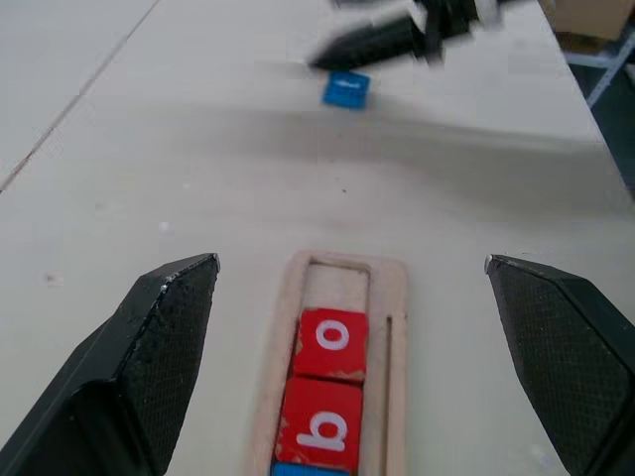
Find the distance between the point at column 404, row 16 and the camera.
about 9.7 inches
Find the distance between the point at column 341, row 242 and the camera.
about 8.5 inches
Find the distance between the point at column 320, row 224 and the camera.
about 8.7 inches
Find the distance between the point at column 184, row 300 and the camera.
about 3.2 inches
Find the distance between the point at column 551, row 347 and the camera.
about 2.9 inches
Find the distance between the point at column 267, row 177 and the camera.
about 9.5 inches
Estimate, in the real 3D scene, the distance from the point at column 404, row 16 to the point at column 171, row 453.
about 10.5 inches
